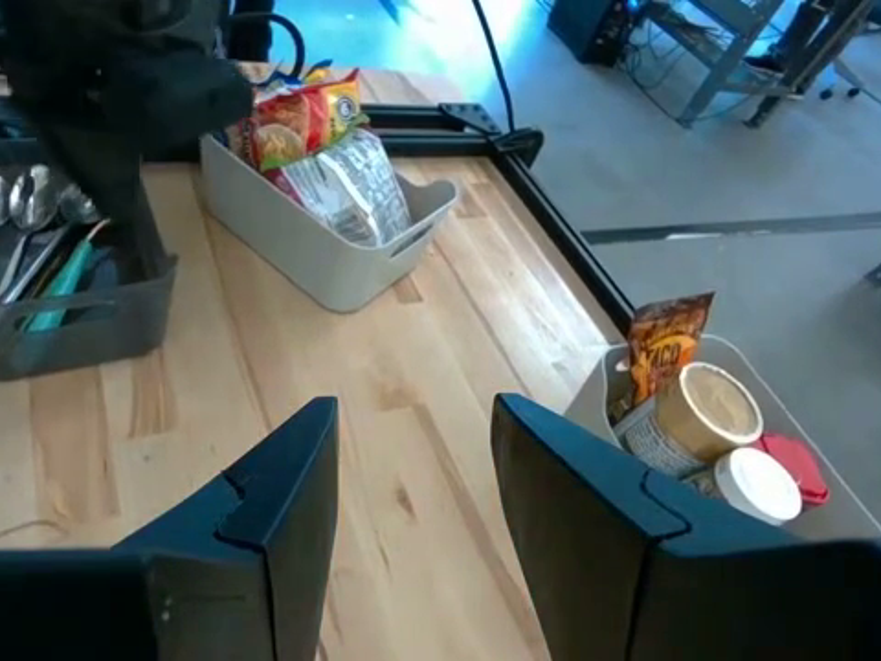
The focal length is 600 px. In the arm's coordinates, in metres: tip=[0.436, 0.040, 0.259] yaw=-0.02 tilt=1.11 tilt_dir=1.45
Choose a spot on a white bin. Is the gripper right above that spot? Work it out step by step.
White bin: pixel (336, 257)
Spot straight below the gripper: below the image
Gap right in the image ~ 0.002 m
Gap up in the image ~ 0.273 m
Image right, in the arm's axes = (cos(yaw), sin(yaw)) = (cos(-0.02), sin(-0.02)) = (1.000, -0.020)
Image up, in the arm's axes = (-sin(yaw), cos(yaw)) = (0.020, 1.000)
Move = gap right * image right + gap up * image up = 0.002 * (1.000, -0.020) + 0.273 * (0.020, 1.000) = (0.007, 0.273) m
Goal = tip + move = (0.436, 0.040) + (0.007, 0.273) = (0.443, 0.313) m
Distance to move = sqrt(0.007**2 + 0.273**2) = 0.273 m
Lined up (within 0.02 m)? 0.273 >= 0.02, so no
